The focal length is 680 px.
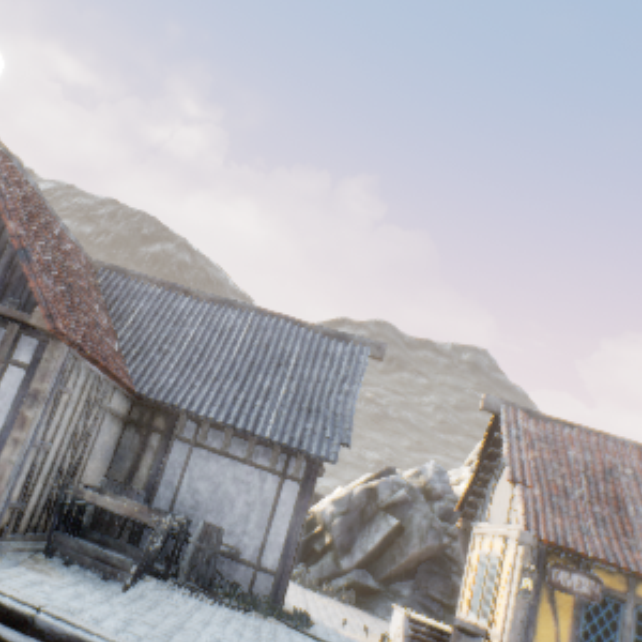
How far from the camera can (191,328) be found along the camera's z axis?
16.1 meters

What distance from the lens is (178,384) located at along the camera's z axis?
1453 cm

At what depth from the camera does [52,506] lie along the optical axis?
11.5 meters

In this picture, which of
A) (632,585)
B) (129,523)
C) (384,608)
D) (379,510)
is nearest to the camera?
(129,523)

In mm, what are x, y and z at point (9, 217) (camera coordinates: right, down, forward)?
(-4520, -1483, 9177)

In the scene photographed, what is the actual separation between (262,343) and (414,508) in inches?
426

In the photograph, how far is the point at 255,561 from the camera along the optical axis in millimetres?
14235

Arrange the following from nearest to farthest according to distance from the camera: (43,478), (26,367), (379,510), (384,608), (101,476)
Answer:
(26,367)
(43,478)
(101,476)
(384,608)
(379,510)

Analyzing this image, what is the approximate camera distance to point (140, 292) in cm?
1676

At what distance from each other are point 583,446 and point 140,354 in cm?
1017

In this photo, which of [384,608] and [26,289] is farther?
[384,608]

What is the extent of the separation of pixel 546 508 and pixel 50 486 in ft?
32.1

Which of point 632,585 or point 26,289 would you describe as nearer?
point 26,289

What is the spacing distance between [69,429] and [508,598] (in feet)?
30.2

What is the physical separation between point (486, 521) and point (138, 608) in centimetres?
1054

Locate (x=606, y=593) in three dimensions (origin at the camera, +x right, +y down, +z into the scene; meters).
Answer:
(5.12, 4.98, 14.88)

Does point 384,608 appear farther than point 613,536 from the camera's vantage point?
Yes

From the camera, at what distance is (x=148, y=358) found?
14899 mm

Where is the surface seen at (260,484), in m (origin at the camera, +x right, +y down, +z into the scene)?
(-1.39, 3.28, 14.60)

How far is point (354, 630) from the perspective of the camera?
16423 mm

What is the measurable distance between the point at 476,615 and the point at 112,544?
8.74 meters

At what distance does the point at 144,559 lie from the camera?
10624mm

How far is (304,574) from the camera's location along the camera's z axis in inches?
920
